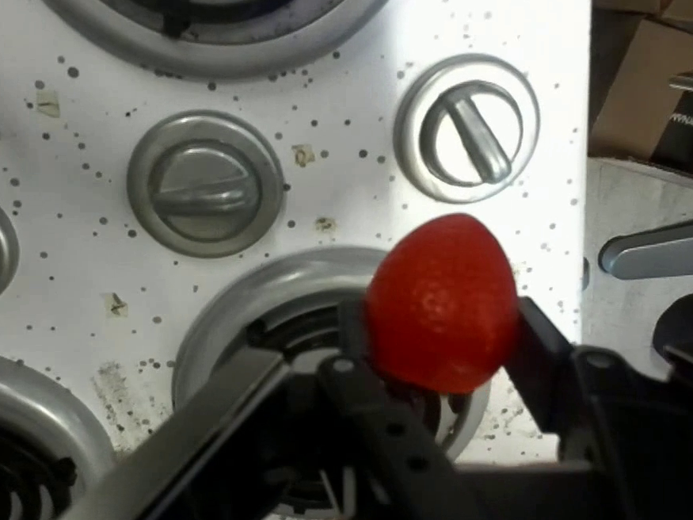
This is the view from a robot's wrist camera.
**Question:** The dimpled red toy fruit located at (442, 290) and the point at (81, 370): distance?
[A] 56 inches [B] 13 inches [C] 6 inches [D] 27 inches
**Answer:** [C]

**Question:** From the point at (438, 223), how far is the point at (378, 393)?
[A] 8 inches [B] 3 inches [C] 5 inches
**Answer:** [B]

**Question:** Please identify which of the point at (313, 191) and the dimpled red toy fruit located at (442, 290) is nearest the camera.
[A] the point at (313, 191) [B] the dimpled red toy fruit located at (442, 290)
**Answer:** [B]

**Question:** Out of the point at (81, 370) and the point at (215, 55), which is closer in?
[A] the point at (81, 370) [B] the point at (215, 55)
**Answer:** [B]

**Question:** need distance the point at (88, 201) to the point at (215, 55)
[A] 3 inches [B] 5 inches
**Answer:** [A]

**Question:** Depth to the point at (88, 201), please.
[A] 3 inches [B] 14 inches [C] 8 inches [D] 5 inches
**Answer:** [C]

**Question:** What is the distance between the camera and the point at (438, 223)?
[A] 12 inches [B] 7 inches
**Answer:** [B]

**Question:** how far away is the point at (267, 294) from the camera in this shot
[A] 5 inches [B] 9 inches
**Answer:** [B]

